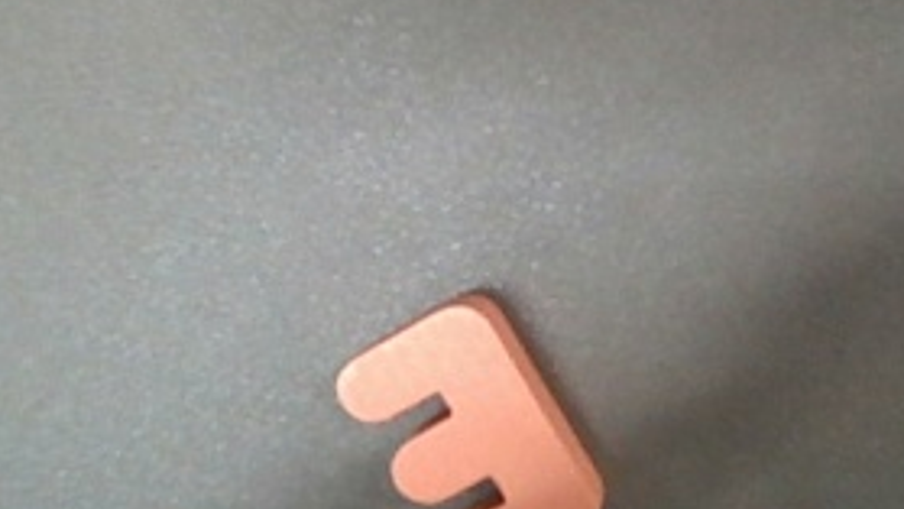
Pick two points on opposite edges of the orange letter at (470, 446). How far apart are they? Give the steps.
Actual size ≈ 2.1 cm
Edges: (400, 488), (551, 399)
Apparent size = √((551 - 400)² + (488 - 399)²) = 175 px
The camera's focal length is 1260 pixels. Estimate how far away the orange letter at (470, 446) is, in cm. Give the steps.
Distance = focal length × actual size / apparent size = 1260 × 2.1 / 175 = 15.1 cm
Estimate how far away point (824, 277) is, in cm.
14.6
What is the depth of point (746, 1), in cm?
14.3
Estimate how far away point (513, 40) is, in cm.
14.5
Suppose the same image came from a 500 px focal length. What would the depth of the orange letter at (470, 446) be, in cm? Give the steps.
Distance = focal length × actual size / apparent size = 500 × 2.1 / 175 = 6.0 cm
